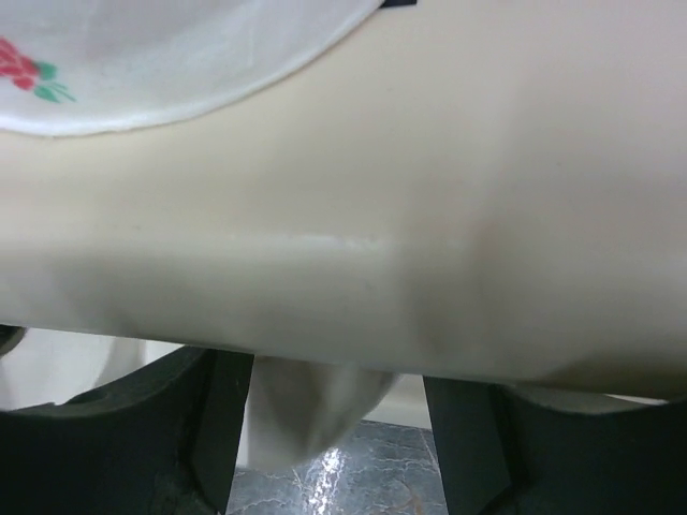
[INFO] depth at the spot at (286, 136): 6.2 cm.
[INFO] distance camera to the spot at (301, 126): 6.2 cm.
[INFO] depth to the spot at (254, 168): 6.2 cm.
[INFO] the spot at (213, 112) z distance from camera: 6.6 cm.
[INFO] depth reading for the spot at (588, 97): 5.5 cm.
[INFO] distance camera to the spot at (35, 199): 6.8 cm.
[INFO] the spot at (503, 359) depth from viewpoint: 6.5 cm.
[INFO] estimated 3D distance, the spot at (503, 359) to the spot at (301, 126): 4.7 cm.
